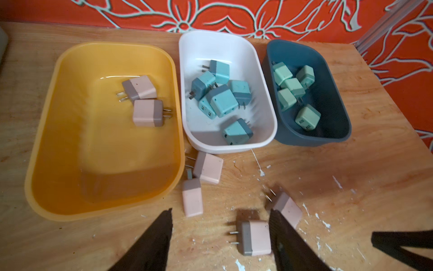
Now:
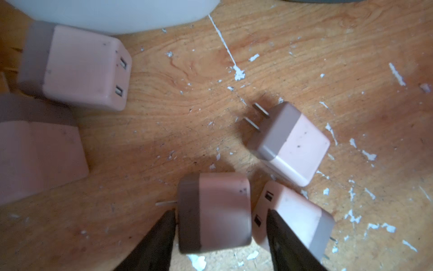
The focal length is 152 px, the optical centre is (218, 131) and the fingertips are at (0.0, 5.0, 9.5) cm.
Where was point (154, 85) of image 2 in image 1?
[227, 174]
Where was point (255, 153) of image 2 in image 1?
[269, 212]
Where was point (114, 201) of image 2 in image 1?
[207, 227]
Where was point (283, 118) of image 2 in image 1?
[282, 198]
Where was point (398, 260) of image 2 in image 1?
out of view
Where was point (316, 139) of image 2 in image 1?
[296, 210]
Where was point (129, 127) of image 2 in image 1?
[216, 192]
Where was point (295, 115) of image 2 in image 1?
[287, 197]
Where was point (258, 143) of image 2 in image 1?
[271, 207]
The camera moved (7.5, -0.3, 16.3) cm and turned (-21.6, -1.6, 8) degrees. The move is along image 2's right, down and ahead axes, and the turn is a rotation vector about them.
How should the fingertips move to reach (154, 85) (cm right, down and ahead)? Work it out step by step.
Match in image 1: (227, 174)
Lens distortion: small
With the camera's turn undone = (227, 174) rotated by (21.6, 1.6, -8) degrees = (233, 114)
Parallax in x = 233 - 154 = 79 px
Pixels from centre = 233 - 218 = 15 px
Depth = (focal length · move right - pixels from centre · move ahead) / parallax = (152 · 7.5 - 15 · 16.3) / 79 = (1140 - 244.5) / 79 = 895.5 / 79 = 11.3 cm
Right of the camera ≈ -4.8 cm
Down from the camera ≈ -3.2 cm
Offset = (right, down, depth) - fingertips = (-4.8, -3.2, 11.3) - (0.0, 5.0, 9.5) = (-4.8, -8.2, 1.8) cm
Between the fingers? no
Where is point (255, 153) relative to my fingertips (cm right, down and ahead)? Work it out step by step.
Match in image 1: (269, 212)
Lens distortion: small
With the camera's turn undone = (269, 212) rotated by (21.6, 1.6, -8) degrees = (274, 142)
Parallax in x = 274 - 255 = 19 px
Pixels from centre = 274 - 218 = 56 px
Depth = (focal length · move right - pixels from centre · move ahead) / parallax = (152 · 7.5 - 56 · 16.3) / 19 = (1140 - 912.8) / 19 = 227.2 / 19 = 12.0 cm
Right of the camera = (x - centre x) · depth / focal length = (255 - 218) · 12.0 / 152 = 2.9 cm
Down from the camera = (y - centre y) · depth / focal length = (153 - 131) · 12.0 / 152 = 1.7 cm
Offset = (right, down, depth) - fingertips = (2.9, 1.7, 12.0) - (0.0, 5.0, 9.5) = (2.9, -3.3, 2.5) cm
Between the fingers? no
